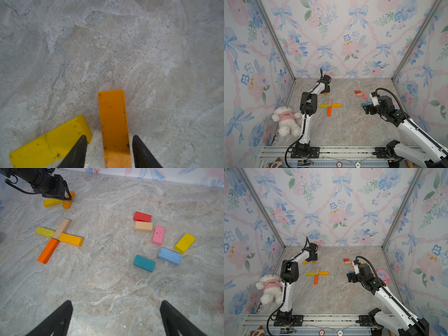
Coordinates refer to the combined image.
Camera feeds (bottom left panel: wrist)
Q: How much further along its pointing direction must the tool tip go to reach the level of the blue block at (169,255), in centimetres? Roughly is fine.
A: 19 cm
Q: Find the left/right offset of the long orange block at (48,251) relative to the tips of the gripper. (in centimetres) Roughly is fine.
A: left by 25 cm
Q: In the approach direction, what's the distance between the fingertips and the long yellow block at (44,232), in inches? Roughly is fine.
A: 12 in
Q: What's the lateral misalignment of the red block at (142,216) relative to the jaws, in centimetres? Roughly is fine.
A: right by 9 cm
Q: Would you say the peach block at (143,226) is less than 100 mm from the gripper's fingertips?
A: no
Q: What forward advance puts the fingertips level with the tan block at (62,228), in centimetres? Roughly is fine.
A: 30 cm
